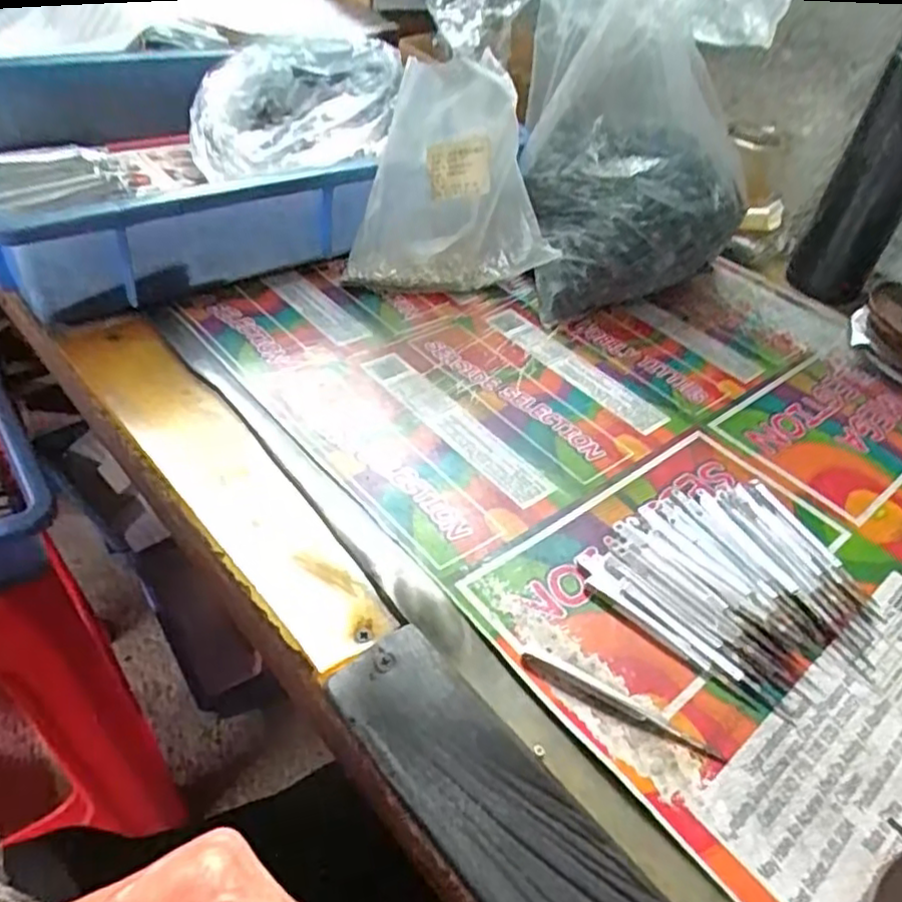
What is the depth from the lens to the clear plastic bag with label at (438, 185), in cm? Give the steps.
Opposite edges: (452, 58), (450, 291)
True size parallel to the image plane ≈ 16.8 cm
Apparent size = √((452 − 450)² + (291 − 58)²) = 233 px
Focal length ≈ 710 px
Distance from the camera = focal length × true size ÷ apparent size = 710 × 16.8 ÷ 233 = 51.2 cm
